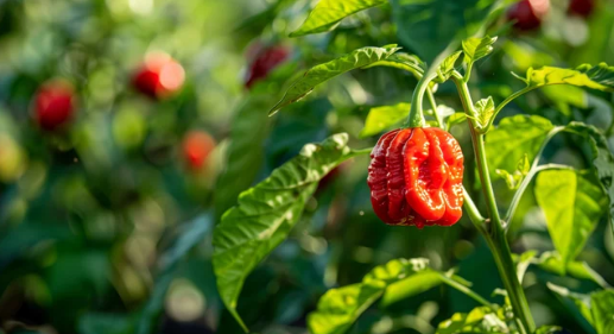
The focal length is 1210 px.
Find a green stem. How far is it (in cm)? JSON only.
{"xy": [418, 101], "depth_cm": 50.8}
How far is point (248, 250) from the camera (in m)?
0.58
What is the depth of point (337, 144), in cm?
58.2
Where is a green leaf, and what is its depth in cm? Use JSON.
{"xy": [270, 214], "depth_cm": 58.5}
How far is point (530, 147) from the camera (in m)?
0.60
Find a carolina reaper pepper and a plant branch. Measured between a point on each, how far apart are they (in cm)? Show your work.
Carolina reaper pepper: at (417, 177), depth ≈ 52.5 cm
Plant branch: at (530, 176), depth ≈ 55.2 cm
Difference across the image ≈ 5.4 cm
Depth difference = 55.2 - 52.5 = 2.7 cm
Straight-line distance = sqrt(difference across the image^2 + depth difference^2) = sqrt(5.4^2 + 2.7^2) = 6.0 cm
